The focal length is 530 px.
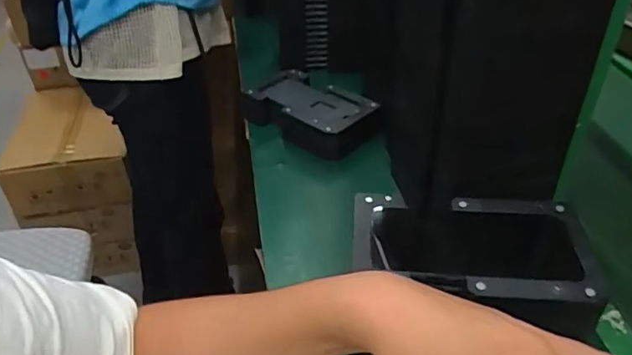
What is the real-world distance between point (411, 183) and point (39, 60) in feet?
4.154

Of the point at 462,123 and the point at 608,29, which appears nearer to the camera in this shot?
the point at 608,29

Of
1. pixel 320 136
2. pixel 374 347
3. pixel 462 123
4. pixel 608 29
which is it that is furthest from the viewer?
pixel 320 136

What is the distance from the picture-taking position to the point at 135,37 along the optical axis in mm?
781

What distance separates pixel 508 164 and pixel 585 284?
0.197 m

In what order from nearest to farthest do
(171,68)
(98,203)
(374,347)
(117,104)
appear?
(374,347), (171,68), (117,104), (98,203)

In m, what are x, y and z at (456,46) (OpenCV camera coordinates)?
(0.139, -0.130, 0.522)

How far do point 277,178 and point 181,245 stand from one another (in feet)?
2.189

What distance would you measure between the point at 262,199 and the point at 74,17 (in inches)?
15.17

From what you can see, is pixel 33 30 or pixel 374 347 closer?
pixel 374 347

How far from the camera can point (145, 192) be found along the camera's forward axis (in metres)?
1.178

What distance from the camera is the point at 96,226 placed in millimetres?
1458

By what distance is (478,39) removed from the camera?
493 mm

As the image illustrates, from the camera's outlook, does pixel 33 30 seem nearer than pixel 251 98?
No

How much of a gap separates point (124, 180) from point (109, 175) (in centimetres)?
5.6

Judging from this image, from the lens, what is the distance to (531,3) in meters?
0.440

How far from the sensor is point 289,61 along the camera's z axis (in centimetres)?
99.1

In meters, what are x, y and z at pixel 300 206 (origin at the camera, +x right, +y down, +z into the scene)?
(-0.021, 0.040, 0.721)

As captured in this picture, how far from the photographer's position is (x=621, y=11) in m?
0.443

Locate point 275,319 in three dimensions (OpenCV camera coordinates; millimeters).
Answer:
(-25, 89, 328)

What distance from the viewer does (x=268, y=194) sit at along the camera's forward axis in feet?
2.396

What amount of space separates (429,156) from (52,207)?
109.0cm

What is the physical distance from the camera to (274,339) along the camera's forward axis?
325 mm
